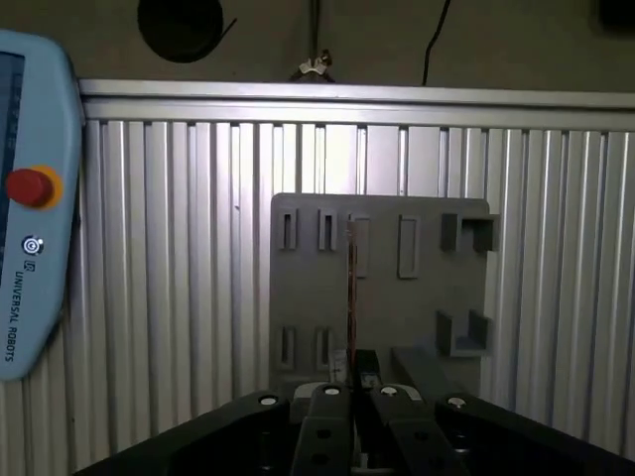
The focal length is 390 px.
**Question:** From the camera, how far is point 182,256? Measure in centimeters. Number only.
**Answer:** 37

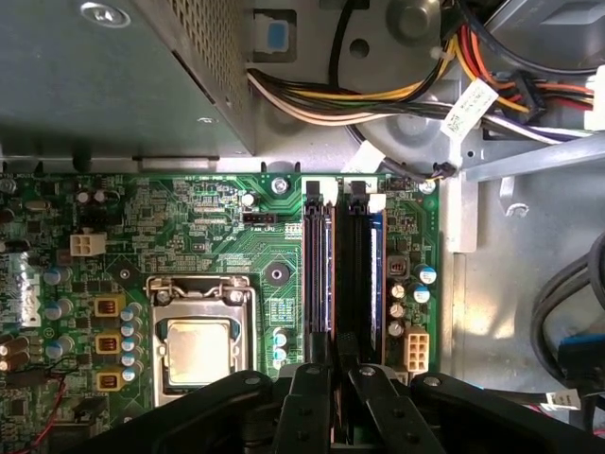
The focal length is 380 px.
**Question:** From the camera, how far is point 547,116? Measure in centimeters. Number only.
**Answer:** 18

